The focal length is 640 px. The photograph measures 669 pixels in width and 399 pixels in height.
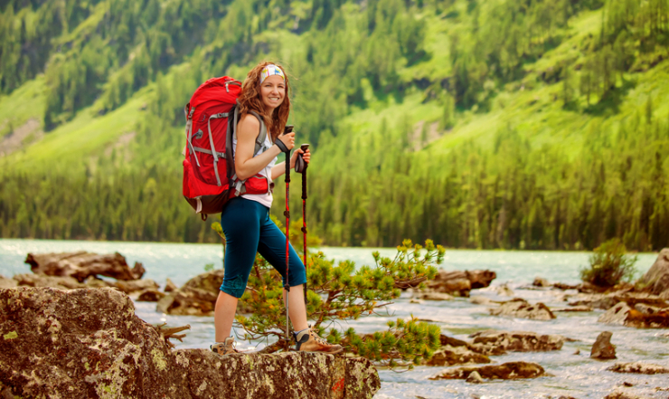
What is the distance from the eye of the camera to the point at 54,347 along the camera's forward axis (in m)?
4.48

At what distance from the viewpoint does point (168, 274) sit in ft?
173

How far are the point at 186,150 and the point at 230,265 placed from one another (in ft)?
3.64

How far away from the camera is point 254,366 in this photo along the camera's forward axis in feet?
17.9

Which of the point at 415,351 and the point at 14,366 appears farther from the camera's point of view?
the point at 415,351

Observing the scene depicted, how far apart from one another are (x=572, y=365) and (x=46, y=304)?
1204 centimetres

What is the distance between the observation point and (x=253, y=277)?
9805 mm

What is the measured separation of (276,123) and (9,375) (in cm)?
312

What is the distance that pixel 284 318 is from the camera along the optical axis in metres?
9.09

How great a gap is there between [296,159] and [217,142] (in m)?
0.84

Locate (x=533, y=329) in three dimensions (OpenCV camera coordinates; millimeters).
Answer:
(6283, 4103, 20016)

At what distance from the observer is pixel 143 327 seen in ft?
16.1

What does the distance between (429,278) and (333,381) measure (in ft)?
11.8

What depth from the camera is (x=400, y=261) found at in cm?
955

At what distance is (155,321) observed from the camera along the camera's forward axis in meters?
21.7

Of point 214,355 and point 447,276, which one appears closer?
point 214,355

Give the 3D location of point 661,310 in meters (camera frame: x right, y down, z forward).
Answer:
(10.12, 3.44, 19.67)

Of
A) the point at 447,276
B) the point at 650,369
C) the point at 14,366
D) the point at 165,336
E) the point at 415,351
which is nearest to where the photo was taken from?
the point at 14,366

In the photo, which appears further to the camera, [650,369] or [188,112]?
[650,369]

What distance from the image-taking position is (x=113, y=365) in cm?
454

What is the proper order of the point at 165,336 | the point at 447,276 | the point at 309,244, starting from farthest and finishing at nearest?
1. the point at 447,276
2. the point at 309,244
3. the point at 165,336

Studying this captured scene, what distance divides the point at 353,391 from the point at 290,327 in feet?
7.94

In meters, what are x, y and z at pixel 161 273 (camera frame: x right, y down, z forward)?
(-14.71, 6.30, 53.97)
